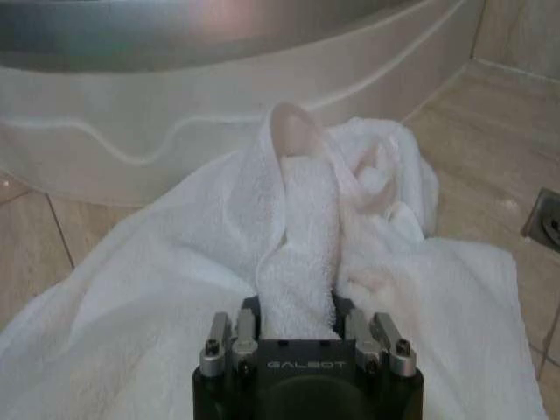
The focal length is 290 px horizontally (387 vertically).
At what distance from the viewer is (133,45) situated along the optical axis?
0.949 feet

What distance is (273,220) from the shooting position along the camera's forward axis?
0.22 metres

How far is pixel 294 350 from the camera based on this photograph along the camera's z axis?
138mm

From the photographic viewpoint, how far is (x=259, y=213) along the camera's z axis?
0.713 feet

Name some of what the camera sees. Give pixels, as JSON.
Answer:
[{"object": "floor drain", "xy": [547, 221]}]

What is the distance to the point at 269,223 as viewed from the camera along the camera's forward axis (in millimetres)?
217
